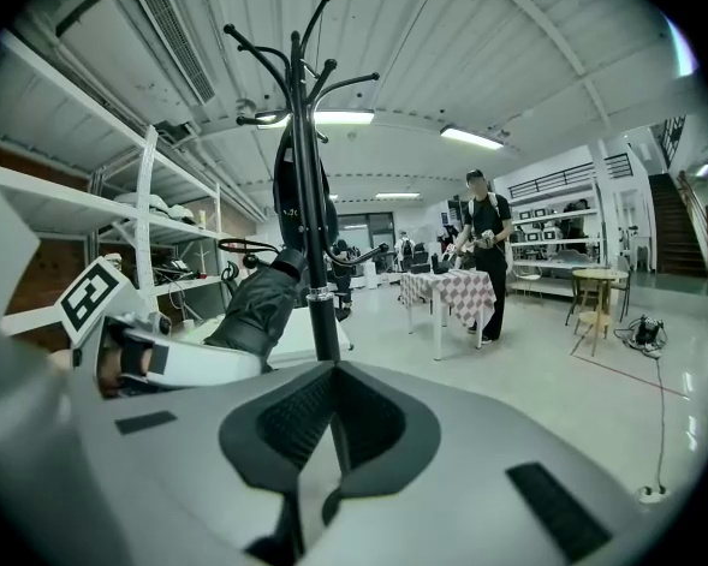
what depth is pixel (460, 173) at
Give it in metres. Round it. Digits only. 3.7
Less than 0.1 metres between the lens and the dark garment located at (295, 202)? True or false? False.
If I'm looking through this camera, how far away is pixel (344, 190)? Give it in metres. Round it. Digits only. 4.2
